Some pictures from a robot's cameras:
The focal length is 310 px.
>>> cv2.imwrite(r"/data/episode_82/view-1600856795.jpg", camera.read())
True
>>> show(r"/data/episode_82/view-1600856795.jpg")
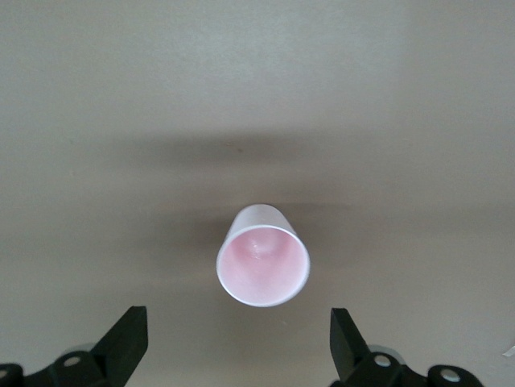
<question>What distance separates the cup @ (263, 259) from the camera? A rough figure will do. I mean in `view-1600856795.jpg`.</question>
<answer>327mm.</answer>
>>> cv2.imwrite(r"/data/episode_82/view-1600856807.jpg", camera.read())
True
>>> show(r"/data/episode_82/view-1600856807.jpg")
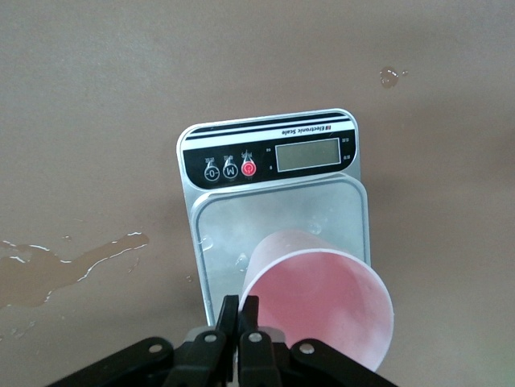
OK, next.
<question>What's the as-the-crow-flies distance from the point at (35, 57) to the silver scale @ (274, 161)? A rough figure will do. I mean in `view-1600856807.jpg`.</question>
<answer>191mm.</answer>
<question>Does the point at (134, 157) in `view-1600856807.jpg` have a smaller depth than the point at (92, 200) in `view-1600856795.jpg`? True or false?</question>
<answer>True.</answer>
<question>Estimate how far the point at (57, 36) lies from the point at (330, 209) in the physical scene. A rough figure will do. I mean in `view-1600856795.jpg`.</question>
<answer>299mm.</answer>
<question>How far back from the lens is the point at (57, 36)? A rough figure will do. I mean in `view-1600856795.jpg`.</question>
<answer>268mm.</answer>
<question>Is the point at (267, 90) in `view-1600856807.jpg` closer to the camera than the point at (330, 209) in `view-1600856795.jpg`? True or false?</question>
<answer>True.</answer>
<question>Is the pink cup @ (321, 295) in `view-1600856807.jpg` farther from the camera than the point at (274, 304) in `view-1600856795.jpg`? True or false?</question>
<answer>False.</answer>
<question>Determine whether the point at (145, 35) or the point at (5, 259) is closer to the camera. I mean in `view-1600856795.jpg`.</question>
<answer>The point at (145, 35).</answer>
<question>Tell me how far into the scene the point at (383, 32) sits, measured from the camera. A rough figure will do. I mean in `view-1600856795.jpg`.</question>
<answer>279mm.</answer>
